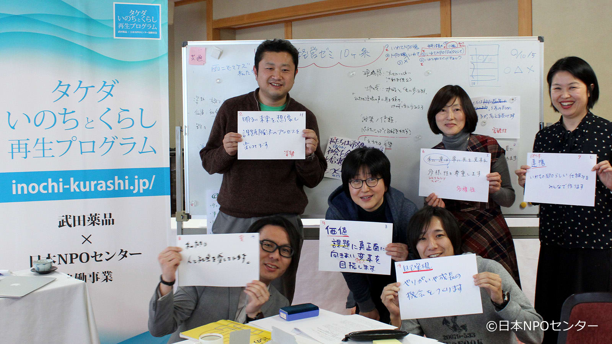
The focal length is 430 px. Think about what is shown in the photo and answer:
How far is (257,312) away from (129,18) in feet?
5.66

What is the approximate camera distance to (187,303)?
1.58m

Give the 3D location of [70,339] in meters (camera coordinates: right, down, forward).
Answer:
(-0.94, 0.67, 1.74)

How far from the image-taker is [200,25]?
605 centimetres

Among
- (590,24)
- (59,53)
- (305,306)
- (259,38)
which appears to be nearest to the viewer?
(305,306)

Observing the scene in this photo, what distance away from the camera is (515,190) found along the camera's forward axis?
270 cm

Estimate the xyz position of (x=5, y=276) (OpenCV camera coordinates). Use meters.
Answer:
(-1.16, 0.40, 1.67)

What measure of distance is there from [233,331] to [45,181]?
165 centimetres

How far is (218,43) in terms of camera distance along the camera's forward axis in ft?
9.04

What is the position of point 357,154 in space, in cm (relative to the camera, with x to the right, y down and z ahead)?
(24, -8, 205)

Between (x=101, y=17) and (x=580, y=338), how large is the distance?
2523 millimetres

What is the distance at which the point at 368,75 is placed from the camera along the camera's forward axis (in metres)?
2.72

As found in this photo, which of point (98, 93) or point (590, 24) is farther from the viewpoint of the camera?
point (590, 24)

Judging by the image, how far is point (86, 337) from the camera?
175 centimetres

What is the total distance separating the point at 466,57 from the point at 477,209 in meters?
1.01

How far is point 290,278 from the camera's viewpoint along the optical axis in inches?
90.1

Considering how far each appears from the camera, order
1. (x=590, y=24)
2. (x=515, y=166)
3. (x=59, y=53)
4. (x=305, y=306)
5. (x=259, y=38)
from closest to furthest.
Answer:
(x=305, y=306), (x=59, y=53), (x=515, y=166), (x=590, y=24), (x=259, y=38)

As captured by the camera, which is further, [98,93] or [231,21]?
[231,21]

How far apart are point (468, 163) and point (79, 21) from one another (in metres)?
2.13

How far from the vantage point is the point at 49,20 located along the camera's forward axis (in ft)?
7.21

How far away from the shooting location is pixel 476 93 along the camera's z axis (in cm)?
269

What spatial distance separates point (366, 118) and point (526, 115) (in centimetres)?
98

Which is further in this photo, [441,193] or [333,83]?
[333,83]
